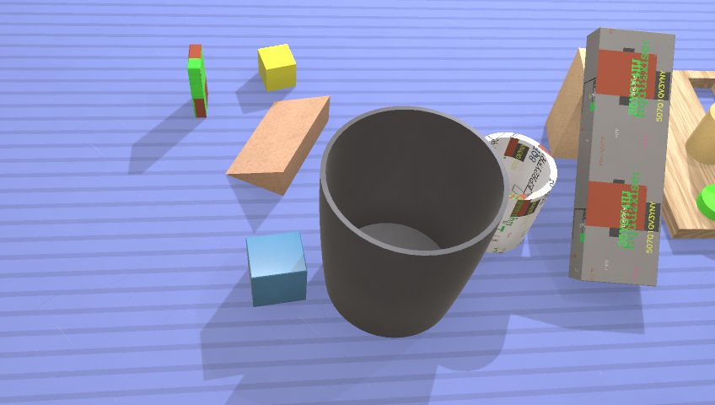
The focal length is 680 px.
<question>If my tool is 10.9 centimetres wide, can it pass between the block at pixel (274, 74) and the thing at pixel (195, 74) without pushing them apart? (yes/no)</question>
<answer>no</answer>
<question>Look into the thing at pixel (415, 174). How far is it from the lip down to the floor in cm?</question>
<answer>about 12.4 centimetres</answer>
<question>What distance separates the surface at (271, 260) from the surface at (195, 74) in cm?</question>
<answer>about 19.0 centimetres</answer>
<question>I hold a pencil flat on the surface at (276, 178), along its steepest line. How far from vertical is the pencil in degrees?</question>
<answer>about 0 deg</answer>
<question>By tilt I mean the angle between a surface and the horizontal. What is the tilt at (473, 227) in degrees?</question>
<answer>about 86 deg</answer>
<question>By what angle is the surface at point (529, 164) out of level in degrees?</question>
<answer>about 89 deg</answer>
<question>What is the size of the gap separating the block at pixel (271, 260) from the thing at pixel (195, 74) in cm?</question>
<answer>about 16.3 centimetres</answer>
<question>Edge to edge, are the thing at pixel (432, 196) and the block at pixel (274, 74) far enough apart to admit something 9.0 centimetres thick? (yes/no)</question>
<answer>yes</answer>
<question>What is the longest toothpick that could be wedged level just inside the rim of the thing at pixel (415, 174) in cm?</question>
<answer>about 11.3 centimetres</answer>
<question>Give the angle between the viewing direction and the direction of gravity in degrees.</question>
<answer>about 37 deg</answer>
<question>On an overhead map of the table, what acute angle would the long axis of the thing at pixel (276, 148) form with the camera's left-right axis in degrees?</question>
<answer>about 68 deg</answer>
